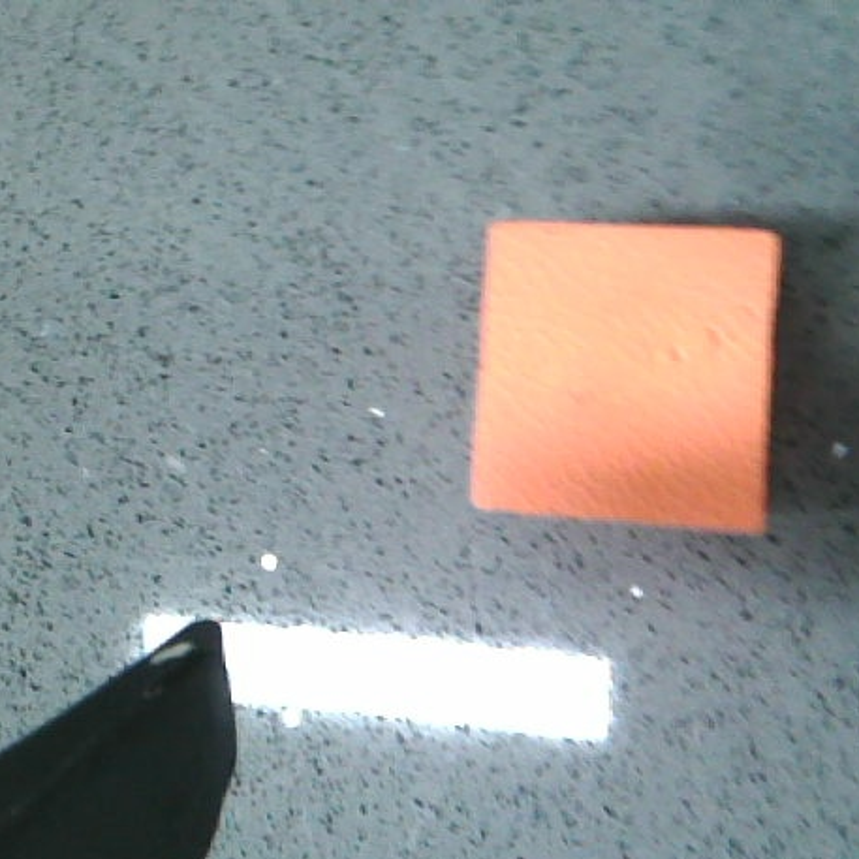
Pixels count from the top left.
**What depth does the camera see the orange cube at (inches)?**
8 inches

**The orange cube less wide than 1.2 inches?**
no

